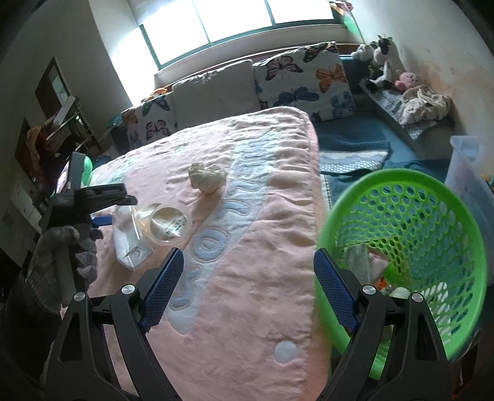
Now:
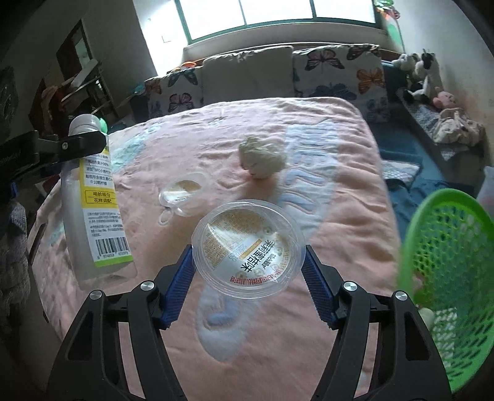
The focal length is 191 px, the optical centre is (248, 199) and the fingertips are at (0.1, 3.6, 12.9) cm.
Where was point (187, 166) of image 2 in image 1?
[157, 191]
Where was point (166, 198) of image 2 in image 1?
[140, 216]
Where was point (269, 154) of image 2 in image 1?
[209, 173]
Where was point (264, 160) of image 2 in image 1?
[205, 179]
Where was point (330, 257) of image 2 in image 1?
[257, 247]
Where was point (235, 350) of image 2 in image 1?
[191, 324]
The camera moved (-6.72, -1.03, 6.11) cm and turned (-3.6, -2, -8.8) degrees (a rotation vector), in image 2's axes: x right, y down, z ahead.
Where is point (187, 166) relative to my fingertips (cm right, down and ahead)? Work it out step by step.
Same point in image 1: (157, 191)
Lens distortion: too large to triangulate
Depth by eye ≈ 31.6 cm
Right of the camera ≈ -10.6 cm
Down from the camera ≈ -5.6 cm
Offset = (right, down, depth) − fingertips = (-10.6, -5.6, 31.6) − (0.1, 3.6, 12.9) = (-10.7, -9.2, 18.7) cm
Would the fingertips close on that exact spot? no
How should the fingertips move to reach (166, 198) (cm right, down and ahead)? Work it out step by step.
Same point in image 1: (140, 216)
Lens distortion: too large to triangulate
Depth by eye ≈ 21.8 cm
Right of the camera ≈ -10.0 cm
Down from the camera ≈ -0.1 cm
Offset = (right, down, depth) − fingertips = (-10.0, -0.1, 21.8) − (0.1, 3.6, 12.9) = (-10.1, -3.7, 8.9) cm
Would the fingertips close on that exact spot? no
